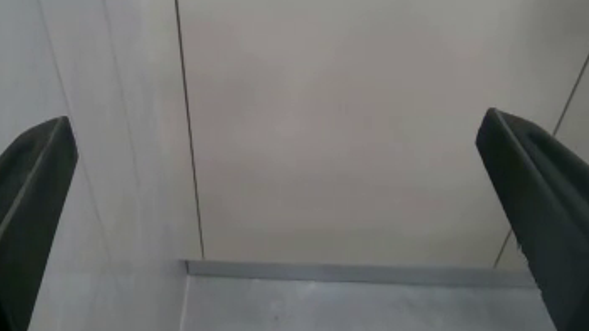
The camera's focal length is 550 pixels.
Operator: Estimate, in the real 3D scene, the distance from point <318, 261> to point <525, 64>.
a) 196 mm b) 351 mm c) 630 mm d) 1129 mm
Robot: b) 351 mm
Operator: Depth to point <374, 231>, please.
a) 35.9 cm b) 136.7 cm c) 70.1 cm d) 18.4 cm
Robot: c) 70.1 cm
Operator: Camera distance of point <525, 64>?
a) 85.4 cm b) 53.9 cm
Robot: b) 53.9 cm
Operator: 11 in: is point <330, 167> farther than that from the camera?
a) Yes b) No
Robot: a) Yes
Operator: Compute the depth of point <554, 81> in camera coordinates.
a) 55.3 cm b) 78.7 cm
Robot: a) 55.3 cm
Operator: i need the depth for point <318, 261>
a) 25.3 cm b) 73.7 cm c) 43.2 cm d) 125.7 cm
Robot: b) 73.7 cm
